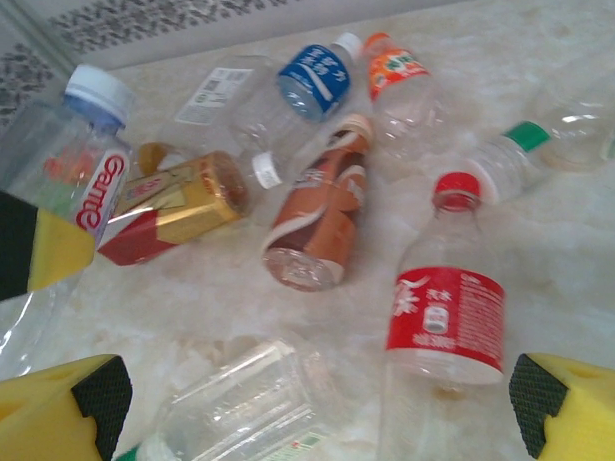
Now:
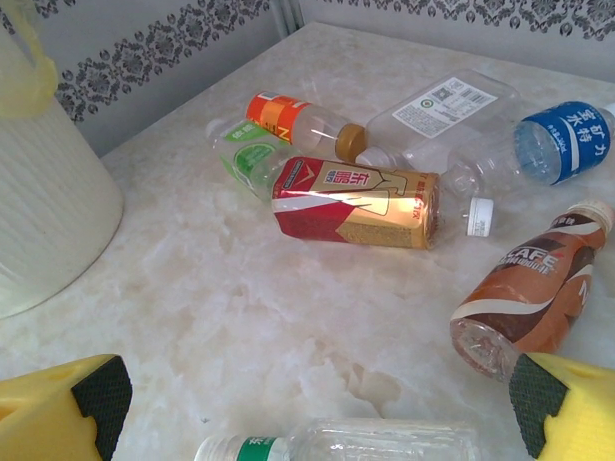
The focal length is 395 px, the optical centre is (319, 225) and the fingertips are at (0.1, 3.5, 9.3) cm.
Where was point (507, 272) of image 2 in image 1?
[289, 200]
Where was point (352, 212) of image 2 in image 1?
[158, 216]
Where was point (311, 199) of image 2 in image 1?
[118, 223]
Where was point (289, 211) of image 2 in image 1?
[105, 244]
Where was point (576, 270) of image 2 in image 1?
[340, 173]
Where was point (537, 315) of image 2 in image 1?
[317, 221]
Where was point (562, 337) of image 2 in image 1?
[350, 230]
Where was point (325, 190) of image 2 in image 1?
[127, 208]
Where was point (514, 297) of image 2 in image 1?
[295, 216]
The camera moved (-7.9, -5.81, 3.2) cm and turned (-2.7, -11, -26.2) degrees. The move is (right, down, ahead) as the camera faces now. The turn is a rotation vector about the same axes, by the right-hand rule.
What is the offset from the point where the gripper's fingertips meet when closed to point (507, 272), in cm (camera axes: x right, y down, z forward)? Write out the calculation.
Match in image 1: (289, 200)
Lens distortion: small
Corrected for the turn = (289, 200) rotated by (2.7, 11, 26.2) degrees = (381, 188)
Disparity in x = 381 − 507 = -126 px
Pixels from centre = 381 − 319 = 62 px
Depth = (focal length × move right − pixels from centre × move ahead) ÷ disparity = (395 × (-7.9) − 62 × 3.2) ÷ (-126) = (-3120.5 − 198.4) ÷ (-126) = -3318.9 ÷ (-126) = 26.3 cm
Right of the camera = (x − centre x) × depth ÷ focal length = (507 − 319) × 26.3 ÷ 395 = 12.5 cm
Down from the camera = (y − centre y) × depth ÷ focal length = (272 − 225) × 26.3 ÷ 395 = 3.1 cm
Offset = (right, down, depth) − fingertips = (12.5, 3.1, 26.3) − (0.1, 3.5, 9.3) = (12.4, -0.4, 17.0) cm
Would the fingertips close on that exact spot? no
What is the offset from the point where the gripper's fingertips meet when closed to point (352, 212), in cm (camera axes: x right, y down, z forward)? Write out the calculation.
Match in image 1: (158, 216)
Lens distortion: small
Corrected for the turn = (158, 216) rotated by (2.7, 11, 26.2) degrees = (261, 149)
Disparity in x = 261 − 352 = -91 px
Pixels from centre = 261 − 319 = -58 px
Depth = (focal length × move right − pixels from centre × move ahead) ÷ disparity = (395 × (-7.9) − (-58) × 3.2) ÷ (-91) = (-3120.5 − (-185.6)) ÷ (-91) = -2934.9 ÷ (-91) = 32.3 cm
Right of the camera = (x − centre x) × depth ÷ focal length = (352 − 319) × 32.3 ÷ 395 = 2.7 cm
Down from the camera = (y − centre y) × depth ÷ focal length = (212 − 225) × 32.3 ÷ 395 = -1.1 cm
Offset = (right, down, depth) − fingertips = (2.7, -1.1, 32.3) − (0.1, 3.5, 9.3) = (2.6, -4.6, 23.0) cm
Would the fingertips close on that exact spot? no
